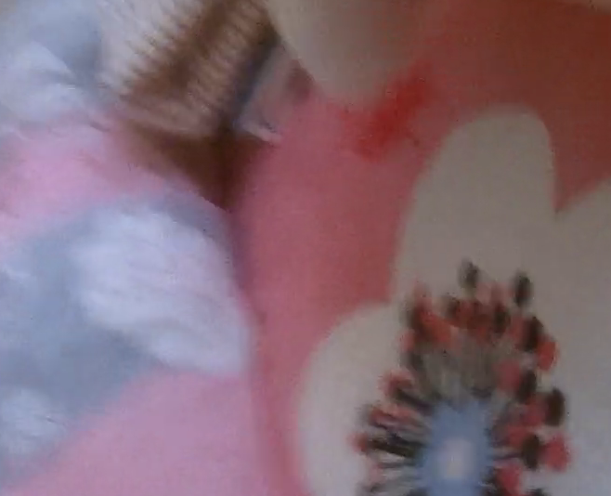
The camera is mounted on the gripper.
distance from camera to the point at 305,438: 0.332 m
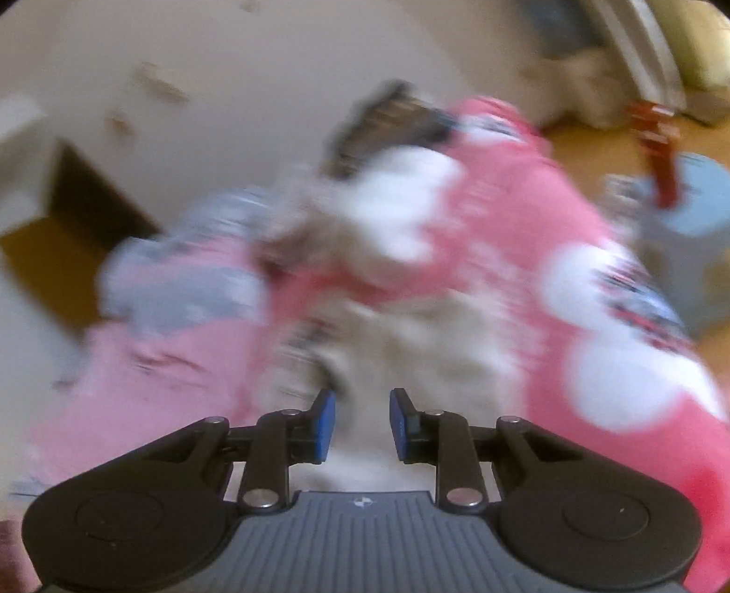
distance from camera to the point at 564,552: 0.037 m
